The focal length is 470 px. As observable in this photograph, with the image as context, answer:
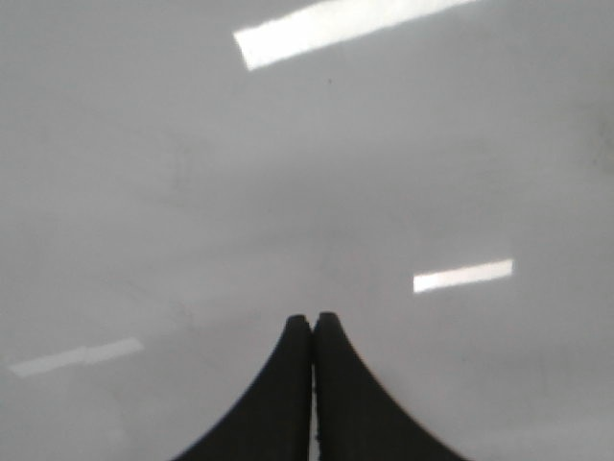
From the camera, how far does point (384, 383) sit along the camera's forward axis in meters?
0.18

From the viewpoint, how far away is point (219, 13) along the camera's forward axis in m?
0.19

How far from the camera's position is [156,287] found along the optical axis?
0.20 metres

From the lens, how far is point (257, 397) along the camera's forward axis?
78 millimetres

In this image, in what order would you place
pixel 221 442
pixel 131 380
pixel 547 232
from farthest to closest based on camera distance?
pixel 131 380 → pixel 547 232 → pixel 221 442

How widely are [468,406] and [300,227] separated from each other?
0.303 feet

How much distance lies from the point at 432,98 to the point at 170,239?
4.69 inches

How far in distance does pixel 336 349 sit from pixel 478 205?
107mm

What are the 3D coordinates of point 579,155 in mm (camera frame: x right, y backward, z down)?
(98, -173, -24)

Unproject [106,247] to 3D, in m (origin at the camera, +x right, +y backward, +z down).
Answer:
(-0.086, -0.199, 0.011)

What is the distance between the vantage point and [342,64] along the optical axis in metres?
0.19

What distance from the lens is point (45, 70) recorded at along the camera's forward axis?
8.07 inches

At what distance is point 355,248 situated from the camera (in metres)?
0.18

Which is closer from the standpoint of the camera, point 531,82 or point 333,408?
point 333,408

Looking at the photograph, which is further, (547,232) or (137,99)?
(137,99)

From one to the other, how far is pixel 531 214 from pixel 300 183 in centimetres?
8.7

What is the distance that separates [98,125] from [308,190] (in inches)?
3.73

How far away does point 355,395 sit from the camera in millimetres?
77

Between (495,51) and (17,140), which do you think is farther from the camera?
(17,140)

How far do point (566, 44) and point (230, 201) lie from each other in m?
0.14

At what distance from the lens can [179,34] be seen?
0.645ft

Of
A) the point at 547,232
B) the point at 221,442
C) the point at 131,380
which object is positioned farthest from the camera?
the point at 131,380

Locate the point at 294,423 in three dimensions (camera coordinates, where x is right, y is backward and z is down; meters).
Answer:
(-0.002, -0.070, 0.030)
